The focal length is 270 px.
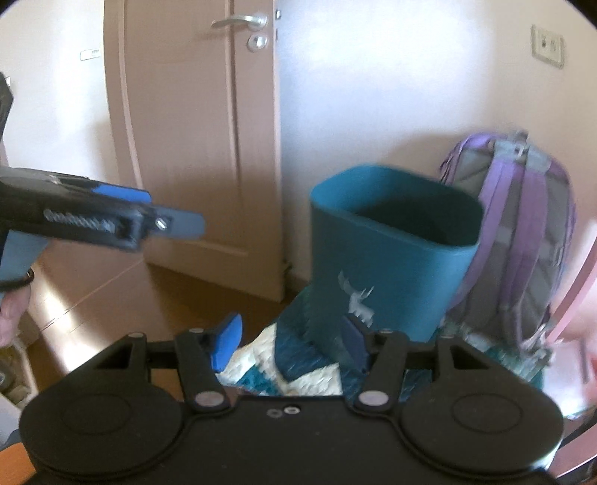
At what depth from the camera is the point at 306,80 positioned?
68.1 centimetres

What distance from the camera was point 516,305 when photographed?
388 millimetres

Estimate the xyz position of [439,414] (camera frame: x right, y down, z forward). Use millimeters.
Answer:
(32, 35, 45)

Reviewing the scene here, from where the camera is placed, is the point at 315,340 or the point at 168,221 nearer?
the point at 168,221

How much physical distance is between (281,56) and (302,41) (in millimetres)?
83

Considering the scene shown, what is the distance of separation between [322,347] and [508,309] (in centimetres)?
37.5

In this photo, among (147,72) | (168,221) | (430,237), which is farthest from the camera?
(147,72)

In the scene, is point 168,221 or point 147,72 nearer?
point 168,221

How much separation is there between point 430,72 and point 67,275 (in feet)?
6.390

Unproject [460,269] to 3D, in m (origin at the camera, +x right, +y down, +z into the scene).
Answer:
(0.178, 0.021, 0.255)

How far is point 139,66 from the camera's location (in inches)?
27.44

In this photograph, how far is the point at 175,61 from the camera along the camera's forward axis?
663mm

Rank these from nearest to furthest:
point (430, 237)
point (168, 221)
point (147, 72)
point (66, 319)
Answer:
point (168, 221) → point (430, 237) → point (147, 72) → point (66, 319)

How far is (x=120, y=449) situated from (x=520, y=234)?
1.993ft

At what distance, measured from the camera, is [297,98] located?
72.6 centimetres

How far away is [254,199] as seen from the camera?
2.848 feet

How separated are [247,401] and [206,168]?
90.8cm

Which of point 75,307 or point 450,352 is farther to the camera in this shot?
point 75,307

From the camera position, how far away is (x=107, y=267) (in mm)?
1321

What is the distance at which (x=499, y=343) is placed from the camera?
1.428 ft

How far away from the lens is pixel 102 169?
178.8 cm

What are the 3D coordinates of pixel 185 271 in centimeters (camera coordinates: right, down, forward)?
(-50.7, 9.9, 123.1)

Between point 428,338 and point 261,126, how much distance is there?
66.3cm
